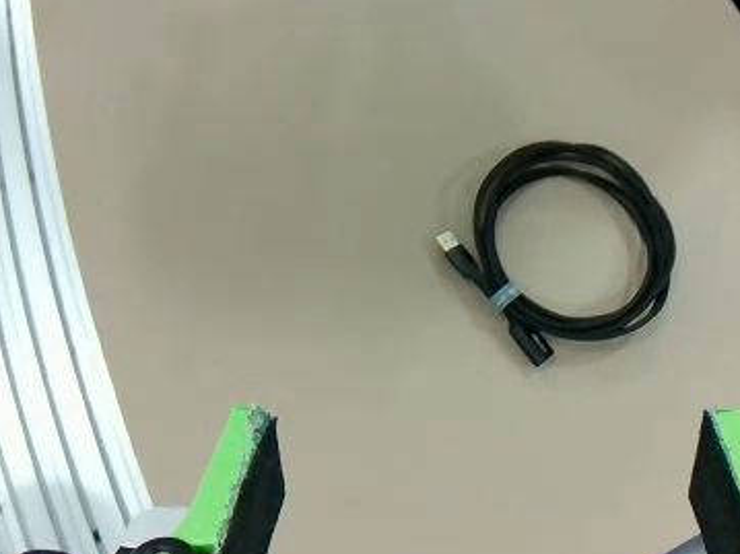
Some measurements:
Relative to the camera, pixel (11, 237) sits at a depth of 61.9 centimeters.
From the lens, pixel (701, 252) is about 52.0 centimeters away.
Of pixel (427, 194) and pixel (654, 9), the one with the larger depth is pixel (654, 9).
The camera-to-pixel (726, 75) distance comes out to 57.7 centimeters.
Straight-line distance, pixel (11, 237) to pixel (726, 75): 64.6 centimeters.
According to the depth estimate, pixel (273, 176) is 50.3 centimeters from the camera.
